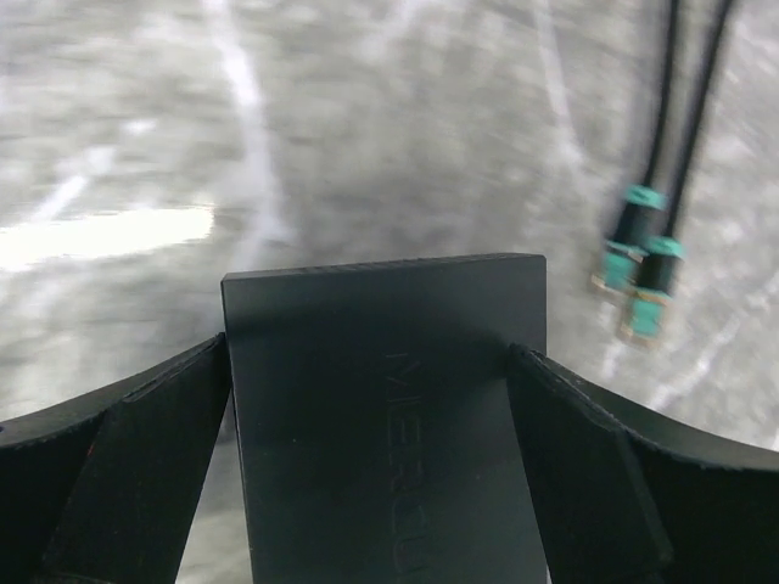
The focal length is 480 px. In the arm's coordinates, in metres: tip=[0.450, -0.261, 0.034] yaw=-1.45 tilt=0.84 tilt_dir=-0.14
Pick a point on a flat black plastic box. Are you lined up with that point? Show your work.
Flat black plastic box: pixel (384, 427)
Going straight down, the gripper lands at: (368, 351)
Gap right in the picture ≈ 0.002 m
Gap up in the picture ≈ -0.021 m
Picture right, in the arm's axes = (cos(yaw), sin(yaw)) = (cos(-1.45), sin(-1.45)) = (0.121, -0.993)
Picture up, in the arm's axes = (-sin(yaw), cos(yaw)) = (0.993, 0.121)
Move = gap right · picture right + gap up · picture up = 0.002 · (0.121, -0.993) + (-0.021) · (0.993, 0.121) = (-0.021, -0.005) m
Goal = tip + move = (0.450, -0.261) + (-0.021, -0.005) = (0.429, -0.266) m
Distance to move = √((-0.021)² + (-0.005)²) = 0.022 m
Lined up (within 0.02 m)? 0.022 ≥ 0.02, so no
